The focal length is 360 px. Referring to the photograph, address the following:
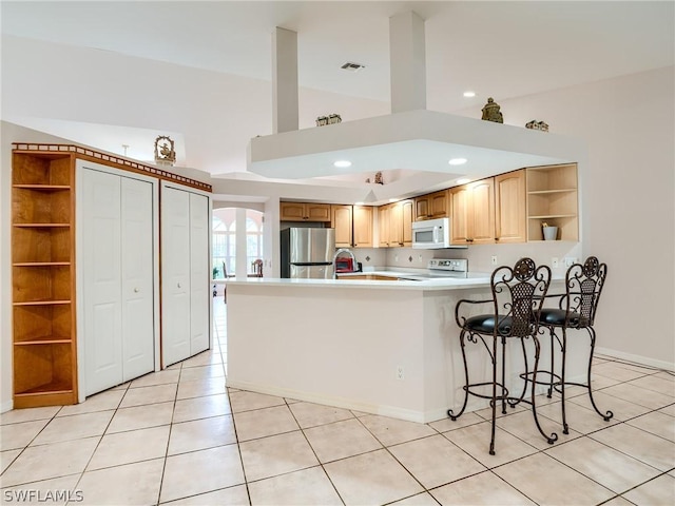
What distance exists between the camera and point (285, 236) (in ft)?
18.7

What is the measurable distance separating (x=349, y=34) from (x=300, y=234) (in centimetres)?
325

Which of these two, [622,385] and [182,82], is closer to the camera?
[622,385]

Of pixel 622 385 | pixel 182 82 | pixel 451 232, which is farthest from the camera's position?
pixel 451 232

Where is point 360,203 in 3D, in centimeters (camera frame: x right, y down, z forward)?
(40, -87, 627)

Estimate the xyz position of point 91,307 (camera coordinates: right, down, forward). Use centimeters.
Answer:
(-207, 46, 299)

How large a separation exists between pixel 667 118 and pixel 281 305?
13.3ft

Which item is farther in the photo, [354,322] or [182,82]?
[182,82]

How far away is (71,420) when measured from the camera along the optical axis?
102 inches

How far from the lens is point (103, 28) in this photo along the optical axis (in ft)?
8.45

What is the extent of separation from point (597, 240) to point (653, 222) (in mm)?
497

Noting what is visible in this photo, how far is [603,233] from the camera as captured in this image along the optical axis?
12.7 ft

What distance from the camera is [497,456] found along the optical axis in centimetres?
208

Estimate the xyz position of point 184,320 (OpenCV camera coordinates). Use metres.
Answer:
(-1.72, 0.76, 3.99)

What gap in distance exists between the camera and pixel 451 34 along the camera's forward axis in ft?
8.71

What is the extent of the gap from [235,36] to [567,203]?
11.2 ft

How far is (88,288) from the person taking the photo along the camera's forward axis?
2.96 m

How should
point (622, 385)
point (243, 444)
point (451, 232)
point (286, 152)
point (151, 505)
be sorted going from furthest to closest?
1. point (451, 232)
2. point (622, 385)
3. point (286, 152)
4. point (243, 444)
5. point (151, 505)

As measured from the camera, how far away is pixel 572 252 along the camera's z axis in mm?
3535

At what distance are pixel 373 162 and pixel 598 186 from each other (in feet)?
8.95

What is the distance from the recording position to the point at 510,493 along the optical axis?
176cm

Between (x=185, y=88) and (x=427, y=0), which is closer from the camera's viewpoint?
(x=427, y=0)

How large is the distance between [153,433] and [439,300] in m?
2.16
